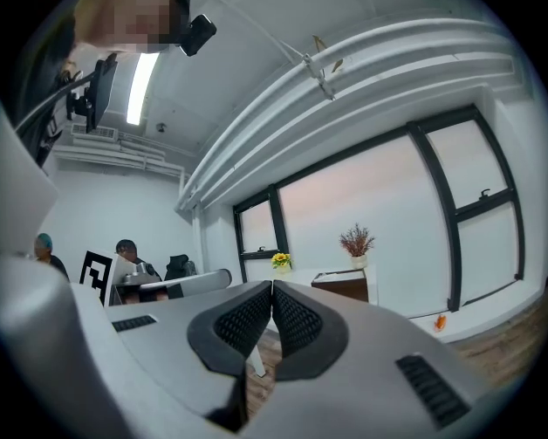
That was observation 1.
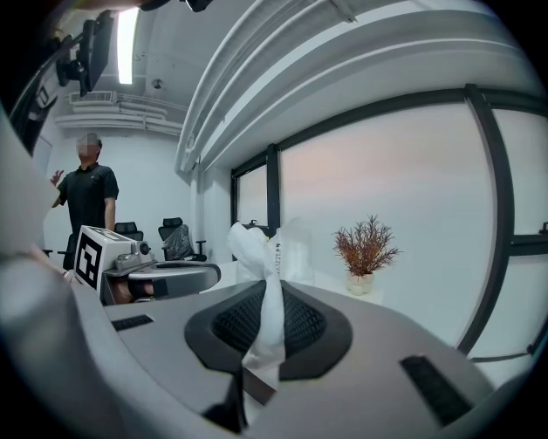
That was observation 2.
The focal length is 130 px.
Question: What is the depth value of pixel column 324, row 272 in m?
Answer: about 1.02 meters

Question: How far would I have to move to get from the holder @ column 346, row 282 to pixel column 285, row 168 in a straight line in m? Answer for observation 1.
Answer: about 1.29 meters

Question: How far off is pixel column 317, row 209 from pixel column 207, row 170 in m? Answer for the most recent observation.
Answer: about 2.13 meters

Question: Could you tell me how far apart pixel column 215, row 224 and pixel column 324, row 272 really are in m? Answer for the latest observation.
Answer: about 1.60 meters

